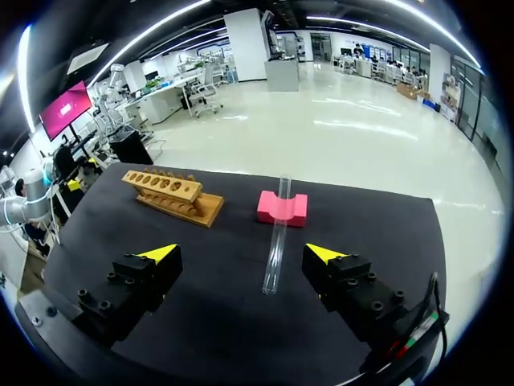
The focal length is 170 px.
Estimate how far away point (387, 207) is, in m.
0.257
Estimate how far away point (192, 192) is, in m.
0.253
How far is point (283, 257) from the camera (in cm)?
24.2
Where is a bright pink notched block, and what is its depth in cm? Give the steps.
Position in the image: (295, 213)
Edges: (258, 206), (306, 211)
Size in pixels = √((306 − 258)² + (211 − 206)²) = 48 px
Actual size ≈ 7.8 cm
Distance from the camera = focal length × actual size ÷ size in pixels = 170 × 7.8 ÷ 48 = 27.6 cm
